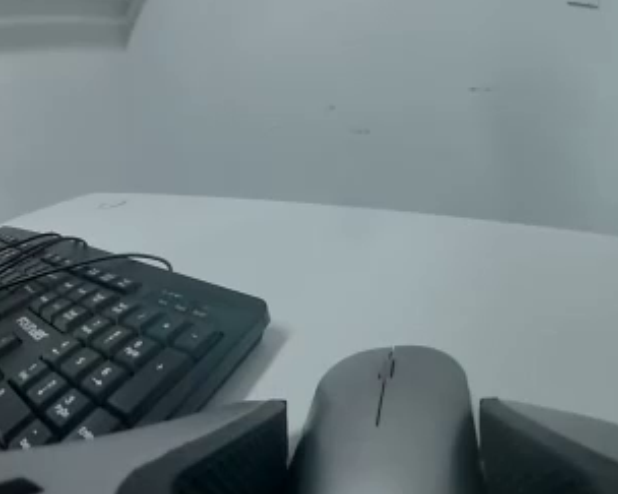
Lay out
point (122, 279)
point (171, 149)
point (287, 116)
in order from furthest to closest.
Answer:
point (171, 149) > point (287, 116) > point (122, 279)

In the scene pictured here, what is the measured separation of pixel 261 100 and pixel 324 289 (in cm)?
120.4

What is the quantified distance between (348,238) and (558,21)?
0.884 meters

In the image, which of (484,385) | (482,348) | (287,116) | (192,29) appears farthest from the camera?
(192,29)

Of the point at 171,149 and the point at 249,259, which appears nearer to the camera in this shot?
the point at 249,259

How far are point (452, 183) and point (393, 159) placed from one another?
0.215 meters

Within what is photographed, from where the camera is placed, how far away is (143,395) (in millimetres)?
107

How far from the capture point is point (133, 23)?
1.622 metres

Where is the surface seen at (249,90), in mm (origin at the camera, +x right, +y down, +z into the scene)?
(-269, -655, 1249)

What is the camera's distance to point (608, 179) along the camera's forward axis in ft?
1.954

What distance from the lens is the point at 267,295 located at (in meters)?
0.221

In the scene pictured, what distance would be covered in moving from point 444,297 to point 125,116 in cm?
236.3

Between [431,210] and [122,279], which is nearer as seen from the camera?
[122,279]

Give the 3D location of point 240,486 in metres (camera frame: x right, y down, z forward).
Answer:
(-0.020, 0.061, 0.068)

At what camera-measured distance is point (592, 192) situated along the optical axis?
634 millimetres

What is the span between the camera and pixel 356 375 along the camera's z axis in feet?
0.335

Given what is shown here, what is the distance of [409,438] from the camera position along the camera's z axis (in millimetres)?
75

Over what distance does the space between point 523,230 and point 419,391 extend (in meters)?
0.328

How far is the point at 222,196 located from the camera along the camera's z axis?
156.7 centimetres

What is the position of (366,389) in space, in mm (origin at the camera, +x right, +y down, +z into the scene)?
(18, 48, 96)

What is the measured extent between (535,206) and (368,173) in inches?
22.12

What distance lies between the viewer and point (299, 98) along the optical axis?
111.8 cm

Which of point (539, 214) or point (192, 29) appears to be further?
point (192, 29)
